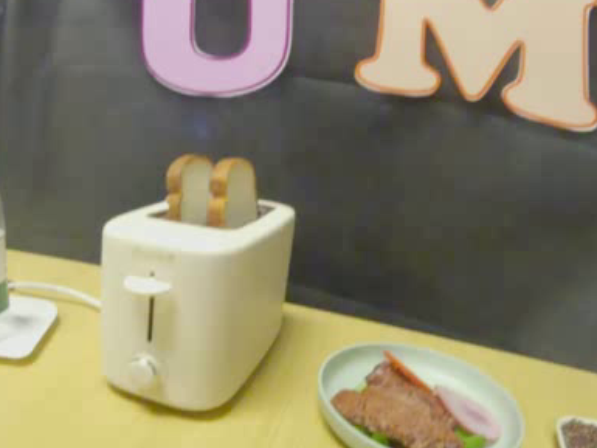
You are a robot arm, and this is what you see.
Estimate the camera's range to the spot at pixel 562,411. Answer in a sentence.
Seen from the camera, the spot at pixel 562,411 lies at a depth of 49.3 centimeters.
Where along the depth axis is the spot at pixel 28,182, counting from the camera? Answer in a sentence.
The depth at the spot at pixel 28,182 is 85.5 centimeters.
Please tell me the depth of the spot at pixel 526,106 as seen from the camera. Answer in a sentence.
The depth at the spot at pixel 526,106 is 64.2 centimeters.
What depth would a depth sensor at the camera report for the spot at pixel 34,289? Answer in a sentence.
The estimated depth of the spot at pixel 34,289 from the camera is 62.3 centimeters.
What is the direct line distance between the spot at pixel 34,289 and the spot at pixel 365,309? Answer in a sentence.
A straight line from the spot at pixel 34,289 to the spot at pixel 365,309 would be 47.9 centimeters long.
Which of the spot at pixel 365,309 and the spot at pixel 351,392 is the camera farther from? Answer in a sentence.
Checking the spot at pixel 365,309 against the spot at pixel 351,392, the farther from the camera turns out to be the spot at pixel 365,309.
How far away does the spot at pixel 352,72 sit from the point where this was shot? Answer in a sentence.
The distance between the lens and the spot at pixel 352,72 is 69.7 centimeters.
